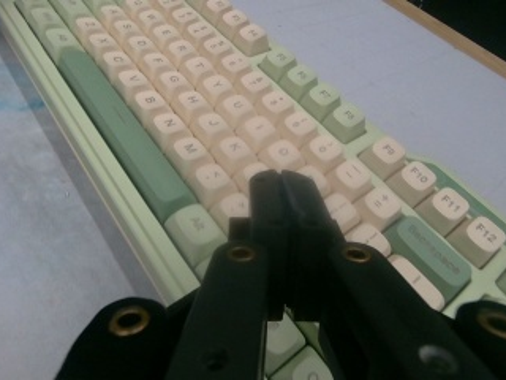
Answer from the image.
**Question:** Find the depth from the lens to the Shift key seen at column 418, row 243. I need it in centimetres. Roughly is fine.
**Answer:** about 15 centimetres

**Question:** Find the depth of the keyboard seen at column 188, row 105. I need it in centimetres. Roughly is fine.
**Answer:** about 18 centimetres

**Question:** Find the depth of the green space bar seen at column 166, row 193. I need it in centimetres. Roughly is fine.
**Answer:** about 14 centimetres

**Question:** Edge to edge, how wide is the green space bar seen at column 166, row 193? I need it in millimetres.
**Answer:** about 17 millimetres

